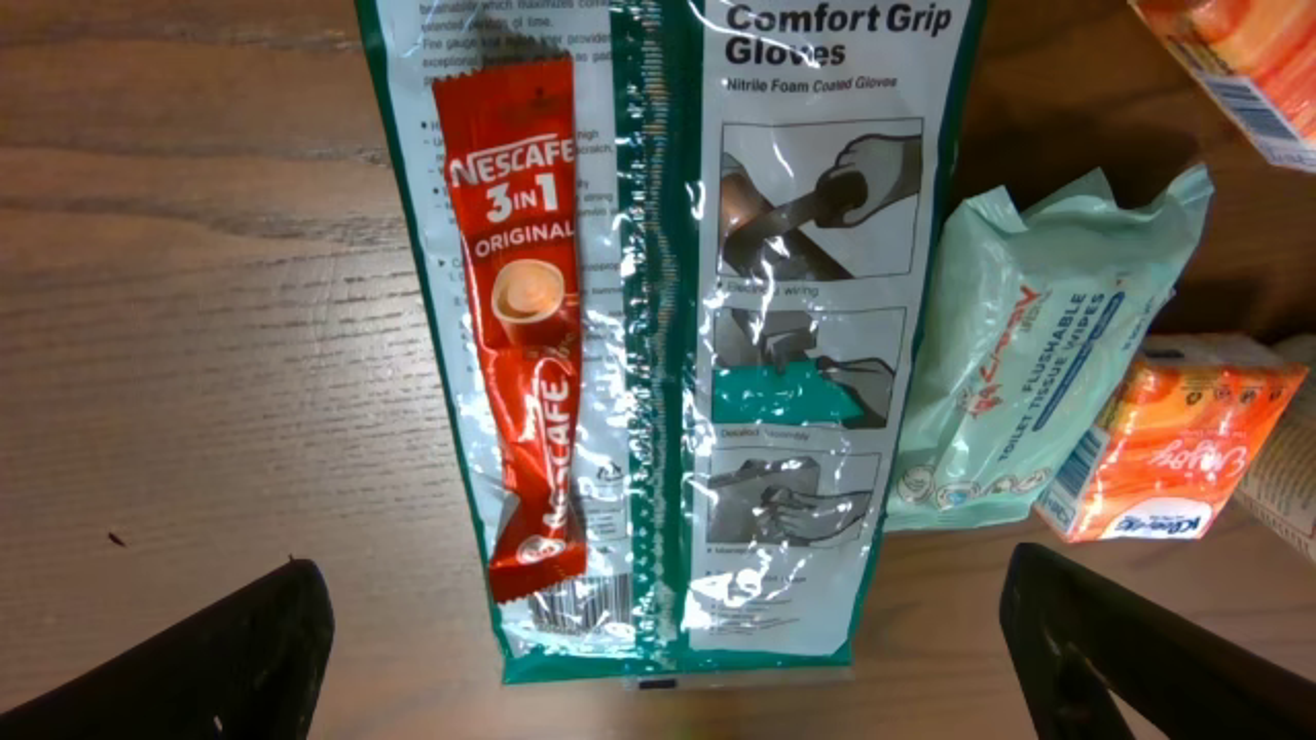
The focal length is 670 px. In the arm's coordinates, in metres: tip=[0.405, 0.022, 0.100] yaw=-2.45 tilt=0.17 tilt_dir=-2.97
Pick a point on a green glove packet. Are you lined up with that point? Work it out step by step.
Green glove packet: pixel (792, 309)
Spot straight below the gripper: (601, 321)
Offset right in the image ≈ 0.050 m
Offset up in the image ≈ 0.004 m
Image right, in the arm's axes = (cos(yaw), sin(yaw)) = (cos(-2.45), sin(-2.45)) = (-0.770, -0.638)
Image up, in the arm's axes = (-sin(yaw), cos(yaw)) = (0.638, -0.770)
Move = offset right × image right + offset up × image up = 0.050 × (-0.770, -0.638) + 0.004 × (0.638, -0.770) = (-0.036, -0.035) m
New position = tip + move = (0.405, 0.022) + (-0.036, -0.035) = (0.369, -0.013) m
Length of the move = √((-0.036)² + (-0.035)²) = 0.050 m
Lined up (within 0.02 m)? 0.050 ≥ 0.02, so no
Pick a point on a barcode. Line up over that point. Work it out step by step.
Barcode: pixel (597, 603)
Spot straight below the gripper: (601, 321)
Offset right in the image ≈ -0.005 m
Offset up in the image ≈ -0.111 m
Image right, in the arm's axes = (cos(yaw), sin(yaw)) = (cos(-2.45), sin(-2.45)) = (-0.770, -0.638)
Image up, in the arm's axes = (-sin(yaw), cos(yaw)) = (0.638, -0.770)
Move = offset right × image right + offset up × image up = -0.005 × (-0.770, -0.638) + (-0.111) × (0.638, -0.770) = (-0.067, 0.089) m
New position = tip + move = (0.405, 0.022) + (-0.067, 0.089) = (0.338, 0.111) m
Length of the move = √((-0.067)² + 0.089²) = 0.111 m
Lined up already (within 0.02 m)? 0.111 ≥ 0.02, so no
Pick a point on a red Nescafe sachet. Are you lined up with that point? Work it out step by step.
Red Nescafe sachet: pixel (523, 327)
Spot straight below the gripper: (601, 321)
Offset right in the image ≈ -0.019 m
Offset up in the image ≈ 0.003 m
Image right, in the arm's axes = (cos(yaw), sin(yaw)) = (cos(-2.45), sin(-2.45)) = (-0.770, -0.638)
Image up, in the arm's axes = (-sin(yaw), cos(yaw)) = (0.638, -0.770)
Move = offset right × image right + offset up × image up = -0.019 × (-0.770, -0.638) + 0.003 × (0.638, -0.770) = (0.017, 0.010) m
New position = tip + move = (0.405, 0.022) + (0.017, 0.010) = (0.422, 0.032) m
Length of the move = √(0.017² + 0.010²) = 0.01972 m
Lined up (within 0.02 m)? 0.01972 < 0.02, so yes
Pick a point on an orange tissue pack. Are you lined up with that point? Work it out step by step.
Orange tissue pack: pixel (1181, 445)
Spot straight below the gripper: (601, 321)
Offset right in the image ≈ 0.182 m
Offset up in the image ≈ -0.047 m
Image right, in the arm's axes = (cos(yaw), sin(yaw)) = (cos(-2.45), sin(-2.45)) = (-0.770, -0.638)
Image up, in the arm's axes = (-sin(yaw), cos(yaw)) = (0.638, -0.770)
Move = offset right × image right + offset up × image up = 0.182 × (-0.770, -0.638) + (-0.047) × (0.638, -0.770) = (-0.170, -0.080) m
New position = tip + move = (0.405, 0.022) + (-0.170, -0.080) = (0.235, -0.058) m
Length of the move = √((-0.170)² + (-0.080)²) = 0.188 m
Lined up (within 0.02 m)? 0.188 ≥ 0.02, so no
